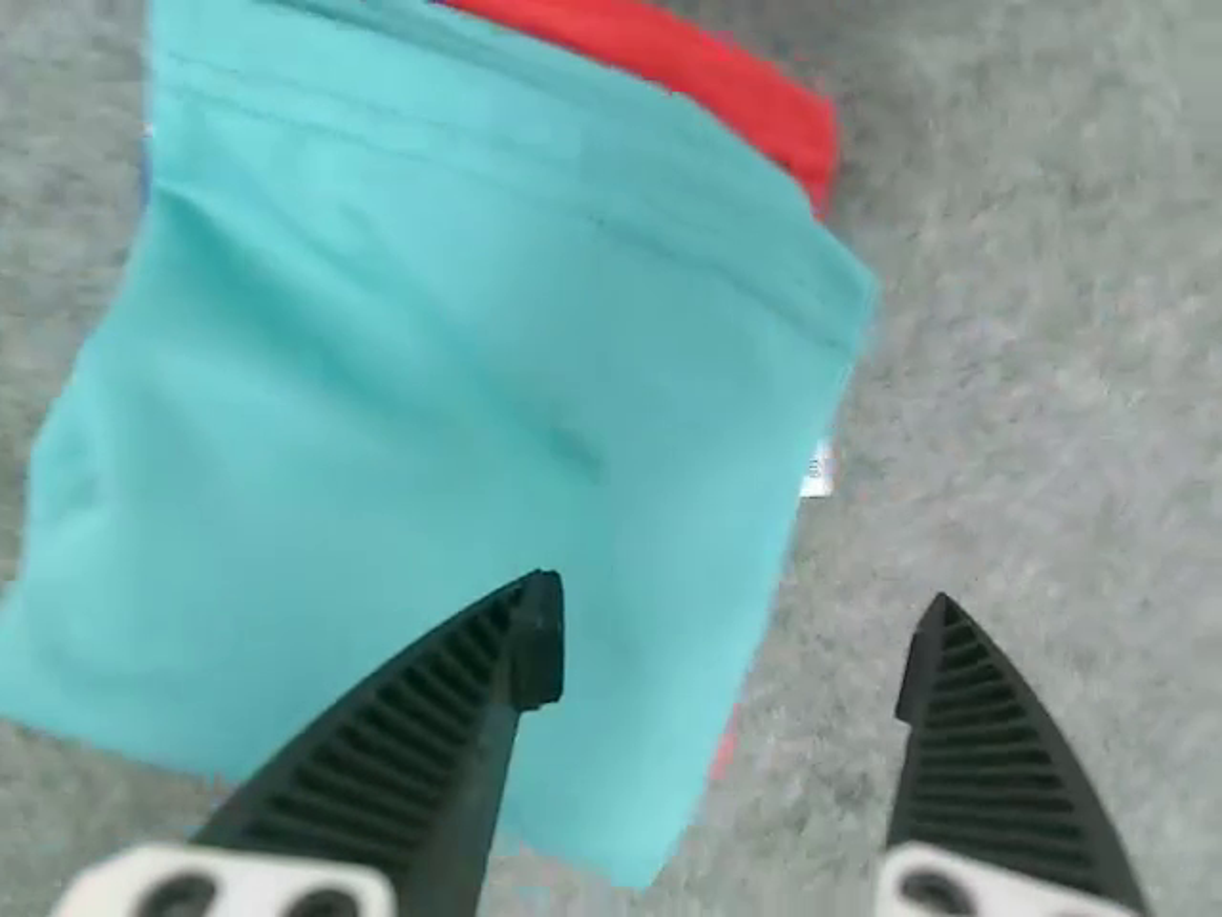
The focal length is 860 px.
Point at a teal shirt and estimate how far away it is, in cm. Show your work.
Location: (442, 344)
Opposite edges: (95, 331), (793, 513)
Apparent span = sqrt((793 - 95)^2 + (513 - 331)^2) = 721 px
True span: about 15.4 cm
Distance from the camera = focal length * true span / apparent span = 860 * 15.4 / 721 = 18.4 cm
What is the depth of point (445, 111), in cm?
17.3
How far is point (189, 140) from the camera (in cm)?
17.8
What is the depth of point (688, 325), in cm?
18.3
